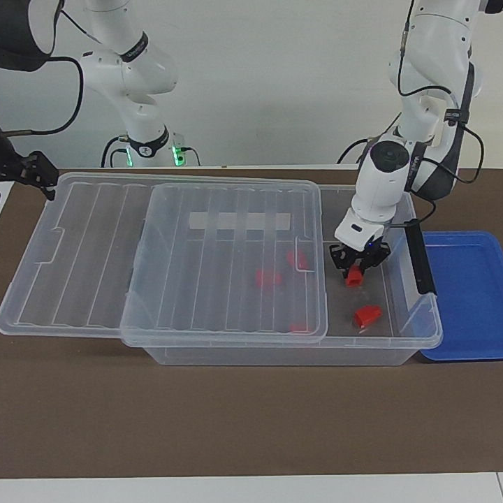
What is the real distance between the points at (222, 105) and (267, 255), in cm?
113.5
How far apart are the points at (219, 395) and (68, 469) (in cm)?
29.7
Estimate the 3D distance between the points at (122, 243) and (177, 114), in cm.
113.1
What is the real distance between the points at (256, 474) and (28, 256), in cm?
59.4
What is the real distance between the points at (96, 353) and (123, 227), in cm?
27.7
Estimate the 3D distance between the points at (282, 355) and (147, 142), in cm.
76.1
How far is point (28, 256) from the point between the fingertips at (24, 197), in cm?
13.9
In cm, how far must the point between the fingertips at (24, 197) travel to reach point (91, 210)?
17.0
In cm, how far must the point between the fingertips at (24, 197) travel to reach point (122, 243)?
18.9
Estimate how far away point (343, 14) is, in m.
1.505
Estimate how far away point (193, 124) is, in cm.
186.4
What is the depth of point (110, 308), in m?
0.773
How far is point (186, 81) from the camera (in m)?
1.693
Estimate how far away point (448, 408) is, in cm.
86.0
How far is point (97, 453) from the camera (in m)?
0.802
